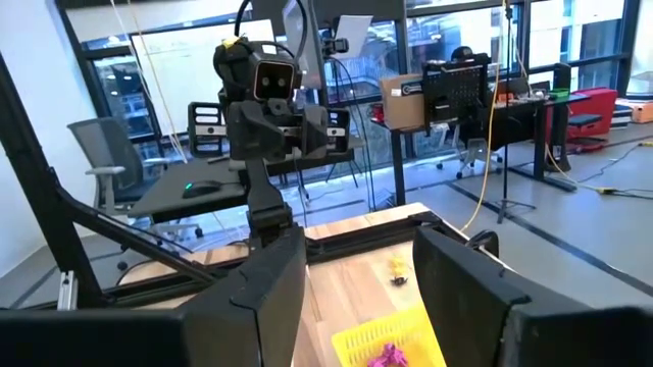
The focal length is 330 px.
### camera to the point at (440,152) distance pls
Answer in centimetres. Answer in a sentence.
Along the camera's viewing axis, the point at (440,152) is 364.7 cm out.

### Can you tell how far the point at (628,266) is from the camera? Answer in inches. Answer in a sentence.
From the viewpoint of this photo, the point at (628,266) is 69.8 in away.

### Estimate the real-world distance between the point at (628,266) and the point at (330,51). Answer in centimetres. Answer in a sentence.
The actual distance between the point at (628,266) and the point at (330,51) is close to 194.4 cm.

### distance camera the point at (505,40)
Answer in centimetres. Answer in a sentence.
The estimated depth of the point at (505,40) from the camera is 353.7 cm.

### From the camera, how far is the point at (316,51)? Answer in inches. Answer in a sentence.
The depth of the point at (316,51) is 40.8 in.

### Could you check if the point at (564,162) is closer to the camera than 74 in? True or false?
False

